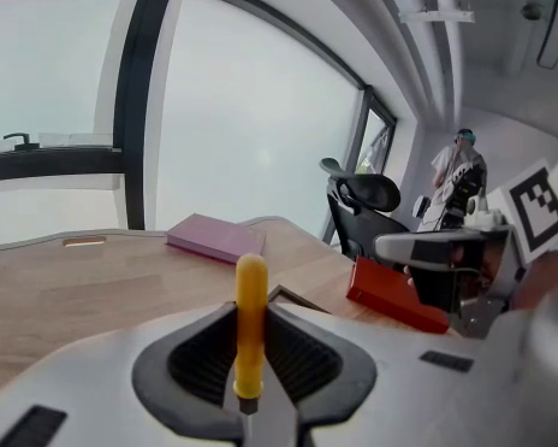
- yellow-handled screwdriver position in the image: [250, 321]
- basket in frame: N
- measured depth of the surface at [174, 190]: 79 centimetres
